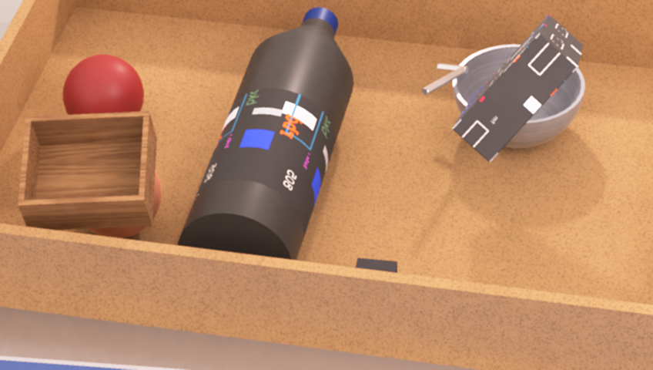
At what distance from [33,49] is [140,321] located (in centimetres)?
32.6

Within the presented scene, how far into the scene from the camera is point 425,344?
1635 millimetres

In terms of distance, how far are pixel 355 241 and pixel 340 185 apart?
7.0cm

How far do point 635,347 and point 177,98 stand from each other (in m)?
0.497

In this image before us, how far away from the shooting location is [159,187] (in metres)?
1.737

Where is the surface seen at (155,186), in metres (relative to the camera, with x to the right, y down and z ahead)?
(-0.132, 0.001, 1.729)

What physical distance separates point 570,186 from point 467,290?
0.768 feet

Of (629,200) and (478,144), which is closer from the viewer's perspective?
(478,144)

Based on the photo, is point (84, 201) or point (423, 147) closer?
point (84, 201)

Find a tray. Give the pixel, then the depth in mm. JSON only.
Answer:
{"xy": [88, 171], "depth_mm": 1712}

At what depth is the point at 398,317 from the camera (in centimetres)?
162.4

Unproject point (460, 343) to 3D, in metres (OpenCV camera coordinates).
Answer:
(0.097, 0.115, 1.627)

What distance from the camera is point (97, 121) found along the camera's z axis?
1.698m

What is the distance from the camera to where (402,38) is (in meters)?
1.951

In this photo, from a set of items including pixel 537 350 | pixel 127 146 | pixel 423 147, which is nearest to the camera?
pixel 537 350

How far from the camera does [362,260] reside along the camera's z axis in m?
1.685

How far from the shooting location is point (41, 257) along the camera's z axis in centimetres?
166.1

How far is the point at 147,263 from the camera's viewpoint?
5.385 feet

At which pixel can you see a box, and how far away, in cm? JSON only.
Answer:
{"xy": [519, 88], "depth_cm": 160.6}
